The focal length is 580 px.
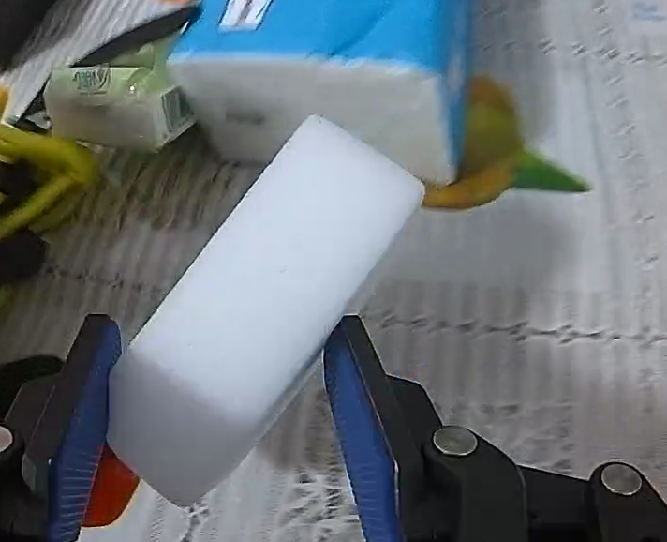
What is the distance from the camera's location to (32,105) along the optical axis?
252mm

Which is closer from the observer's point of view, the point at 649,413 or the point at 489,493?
the point at 489,493

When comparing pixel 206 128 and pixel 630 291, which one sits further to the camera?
pixel 206 128

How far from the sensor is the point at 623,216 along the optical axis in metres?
0.176

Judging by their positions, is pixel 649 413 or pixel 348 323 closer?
pixel 348 323

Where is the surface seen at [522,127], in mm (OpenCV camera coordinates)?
(71, -49, 200)

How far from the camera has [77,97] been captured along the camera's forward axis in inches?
6.96

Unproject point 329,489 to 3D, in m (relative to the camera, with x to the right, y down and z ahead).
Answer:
(0.001, 0.061, 0.155)

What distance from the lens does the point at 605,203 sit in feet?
0.590

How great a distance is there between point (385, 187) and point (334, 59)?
61 millimetres

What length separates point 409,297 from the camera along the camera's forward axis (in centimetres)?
17.8

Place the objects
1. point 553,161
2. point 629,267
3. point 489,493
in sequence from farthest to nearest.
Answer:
point 553,161 > point 629,267 > point 489,493

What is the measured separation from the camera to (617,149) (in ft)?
0.617

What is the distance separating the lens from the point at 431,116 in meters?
0.165

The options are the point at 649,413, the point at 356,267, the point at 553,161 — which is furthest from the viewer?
the point at 553,161

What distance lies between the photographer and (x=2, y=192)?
0.188 meters

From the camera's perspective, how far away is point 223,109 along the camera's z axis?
18.4cm

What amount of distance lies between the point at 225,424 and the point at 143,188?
0.454 ft

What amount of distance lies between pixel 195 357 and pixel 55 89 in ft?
0.433

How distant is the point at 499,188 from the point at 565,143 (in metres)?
0.032

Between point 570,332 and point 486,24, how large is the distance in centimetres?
13.6

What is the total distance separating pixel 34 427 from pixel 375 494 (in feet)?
0.169

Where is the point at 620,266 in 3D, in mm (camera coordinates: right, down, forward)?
(92, 2, 169)
